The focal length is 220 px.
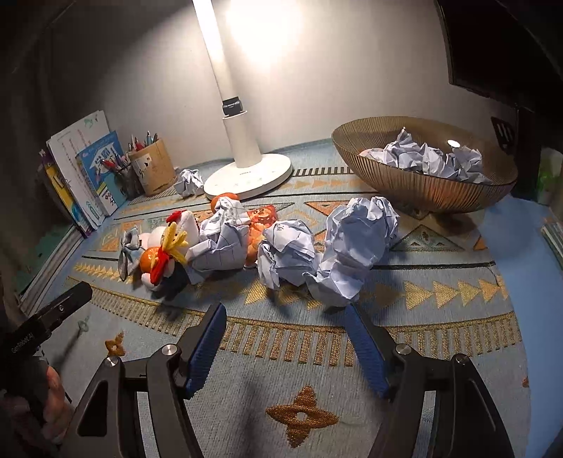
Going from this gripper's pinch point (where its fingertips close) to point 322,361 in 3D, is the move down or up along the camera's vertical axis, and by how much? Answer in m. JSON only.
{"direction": "down", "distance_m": 0.040}

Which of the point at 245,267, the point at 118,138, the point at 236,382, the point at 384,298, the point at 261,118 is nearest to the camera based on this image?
the point at 236,382

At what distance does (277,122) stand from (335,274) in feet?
1.18

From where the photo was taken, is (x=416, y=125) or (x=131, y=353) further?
(x=416, y=125)

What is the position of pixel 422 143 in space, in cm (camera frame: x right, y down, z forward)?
(25.7, -19.8, 30.8)

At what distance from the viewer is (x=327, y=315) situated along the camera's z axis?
0.519 ft

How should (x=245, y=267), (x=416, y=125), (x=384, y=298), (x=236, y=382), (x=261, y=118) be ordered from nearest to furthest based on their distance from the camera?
(x=236, y=382) → (x=384, y=298) → (x=245, y=267) → (x=416, y=125) → (x=261, y=118)

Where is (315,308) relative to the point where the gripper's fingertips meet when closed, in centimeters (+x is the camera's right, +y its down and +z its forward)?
(2.4, 0.9, 3.6)

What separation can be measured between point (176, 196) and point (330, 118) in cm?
34.5

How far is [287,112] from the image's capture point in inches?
14.08

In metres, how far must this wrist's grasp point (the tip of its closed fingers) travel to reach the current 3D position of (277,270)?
0.04

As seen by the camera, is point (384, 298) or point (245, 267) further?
point (245, 267)

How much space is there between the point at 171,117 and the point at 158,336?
474 millimetres

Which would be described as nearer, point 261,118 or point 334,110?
point 334,110

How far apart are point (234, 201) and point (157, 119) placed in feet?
1.35

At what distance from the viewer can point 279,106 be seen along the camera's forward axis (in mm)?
351

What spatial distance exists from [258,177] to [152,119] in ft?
1.20

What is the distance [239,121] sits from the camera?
31.3 centimetres

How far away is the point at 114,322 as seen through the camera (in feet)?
0.62

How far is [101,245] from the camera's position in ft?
1.13

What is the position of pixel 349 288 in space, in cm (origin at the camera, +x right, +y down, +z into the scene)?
(4.3, 2.5, 13.7)

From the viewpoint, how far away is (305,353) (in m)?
0.14

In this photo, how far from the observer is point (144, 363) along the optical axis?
6.3 cm

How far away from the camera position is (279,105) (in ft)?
1.15

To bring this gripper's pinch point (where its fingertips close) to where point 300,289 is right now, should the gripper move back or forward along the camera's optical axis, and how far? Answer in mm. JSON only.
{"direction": "forward", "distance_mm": 52}

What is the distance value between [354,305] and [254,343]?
0.08 metres

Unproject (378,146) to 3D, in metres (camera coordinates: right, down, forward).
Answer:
(0.165, -0.181, 0.322)
